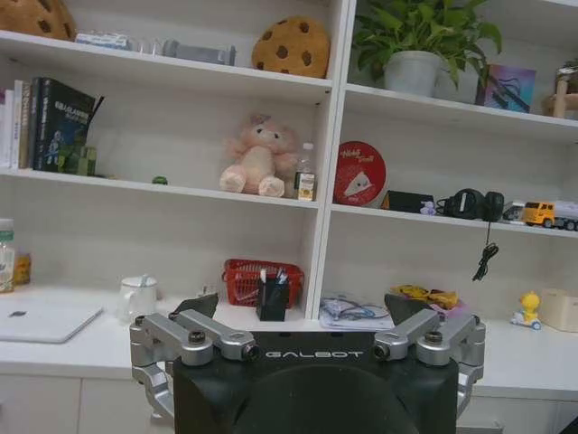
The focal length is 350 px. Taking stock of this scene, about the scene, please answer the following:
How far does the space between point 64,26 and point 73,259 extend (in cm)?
73.6

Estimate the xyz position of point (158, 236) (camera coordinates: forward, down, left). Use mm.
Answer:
(1217, 58, 436)

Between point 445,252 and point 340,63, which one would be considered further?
point 445,252

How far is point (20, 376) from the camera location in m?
0.650

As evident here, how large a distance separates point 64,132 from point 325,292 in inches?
39.22

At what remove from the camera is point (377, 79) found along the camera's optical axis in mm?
1190

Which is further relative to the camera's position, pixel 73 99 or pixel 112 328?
pixel 73 99

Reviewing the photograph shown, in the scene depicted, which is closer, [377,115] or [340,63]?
[340,63]

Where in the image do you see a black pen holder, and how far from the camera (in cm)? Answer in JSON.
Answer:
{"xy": [272, 300], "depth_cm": 99.3}

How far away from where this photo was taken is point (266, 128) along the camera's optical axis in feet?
3.689

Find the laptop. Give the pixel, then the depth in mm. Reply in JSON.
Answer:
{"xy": [41, 321], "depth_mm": 803}

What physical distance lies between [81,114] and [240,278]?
0.725 m

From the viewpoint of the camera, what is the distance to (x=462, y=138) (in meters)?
1.309

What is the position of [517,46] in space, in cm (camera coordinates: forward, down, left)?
(127.4, -62.7, -84.1)

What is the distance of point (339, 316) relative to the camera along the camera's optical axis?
1034 mm

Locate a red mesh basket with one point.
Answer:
[243,284]

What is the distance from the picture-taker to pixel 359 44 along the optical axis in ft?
3.674

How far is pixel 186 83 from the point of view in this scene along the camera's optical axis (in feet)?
3.641

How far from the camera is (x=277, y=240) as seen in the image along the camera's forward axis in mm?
1264

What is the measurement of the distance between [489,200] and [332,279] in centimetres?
58.2
